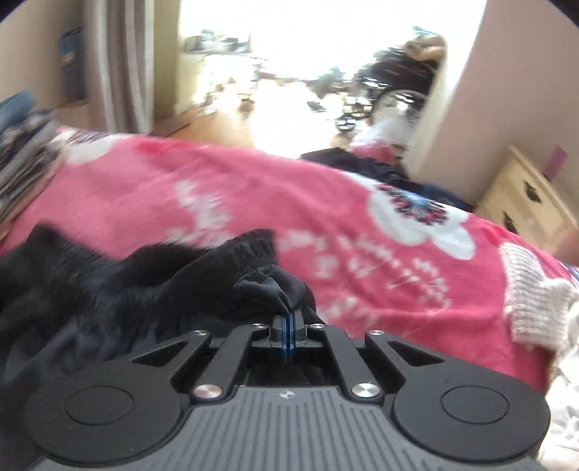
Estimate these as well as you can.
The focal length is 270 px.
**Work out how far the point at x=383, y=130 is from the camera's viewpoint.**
1.35 m

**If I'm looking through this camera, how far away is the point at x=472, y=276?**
0.26 m

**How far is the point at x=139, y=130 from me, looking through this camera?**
1.18 m

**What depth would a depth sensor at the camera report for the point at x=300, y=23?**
1.72 m

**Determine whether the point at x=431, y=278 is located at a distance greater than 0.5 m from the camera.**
Nope

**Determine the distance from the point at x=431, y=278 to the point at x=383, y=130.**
1.35 m

